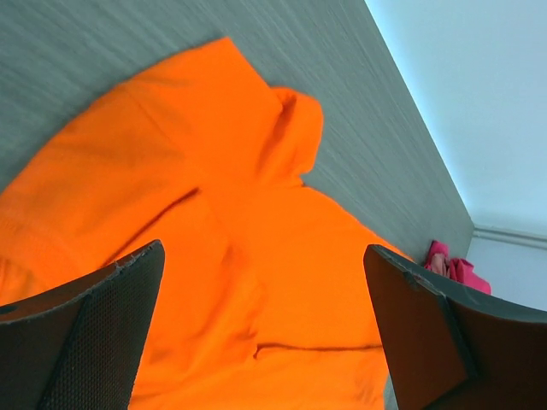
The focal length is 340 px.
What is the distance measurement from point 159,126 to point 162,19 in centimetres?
7.8

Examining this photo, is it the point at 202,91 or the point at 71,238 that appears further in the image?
the point at 202,91

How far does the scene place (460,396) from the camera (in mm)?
78

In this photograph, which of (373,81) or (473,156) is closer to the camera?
(373,81)

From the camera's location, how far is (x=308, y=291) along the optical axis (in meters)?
0.40

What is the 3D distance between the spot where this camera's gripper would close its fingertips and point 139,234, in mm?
135

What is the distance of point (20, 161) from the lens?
19.3cm

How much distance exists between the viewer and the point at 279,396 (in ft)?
1.24

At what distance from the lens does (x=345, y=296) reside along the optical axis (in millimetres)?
462

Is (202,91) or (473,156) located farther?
(473,156)

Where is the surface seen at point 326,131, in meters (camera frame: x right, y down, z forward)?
(0.060, -0.086, 0.387)

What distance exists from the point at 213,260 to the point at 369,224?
0.890 ft

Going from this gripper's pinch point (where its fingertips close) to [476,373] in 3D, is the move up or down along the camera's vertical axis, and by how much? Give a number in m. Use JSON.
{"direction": "down", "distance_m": 0.017}

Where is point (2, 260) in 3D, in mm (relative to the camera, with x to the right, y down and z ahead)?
(-156, 31, 190)

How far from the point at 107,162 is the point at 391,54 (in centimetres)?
42.0

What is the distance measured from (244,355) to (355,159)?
272mm

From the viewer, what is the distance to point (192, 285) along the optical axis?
0.931 feet

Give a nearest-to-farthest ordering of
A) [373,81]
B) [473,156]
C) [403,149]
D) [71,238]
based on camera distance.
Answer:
[71,238]
[373,81]
[403,149]
[473,156]

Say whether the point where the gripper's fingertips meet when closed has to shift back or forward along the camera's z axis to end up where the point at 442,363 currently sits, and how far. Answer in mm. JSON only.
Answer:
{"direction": "back", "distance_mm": 66}

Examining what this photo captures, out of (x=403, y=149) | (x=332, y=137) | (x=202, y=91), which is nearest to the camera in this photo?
(x=202, y=91)

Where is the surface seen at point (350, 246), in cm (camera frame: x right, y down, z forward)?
(10.3, 5.3, 45.2)

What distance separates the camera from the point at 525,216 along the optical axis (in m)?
0.75

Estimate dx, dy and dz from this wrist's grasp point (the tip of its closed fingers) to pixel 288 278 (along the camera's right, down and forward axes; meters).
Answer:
(0.019, 0.061, 0.223)

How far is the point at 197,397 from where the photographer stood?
29.9 cm

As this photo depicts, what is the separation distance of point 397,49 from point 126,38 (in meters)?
0.38

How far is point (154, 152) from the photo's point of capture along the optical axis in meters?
0.24

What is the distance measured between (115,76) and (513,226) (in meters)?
0.92
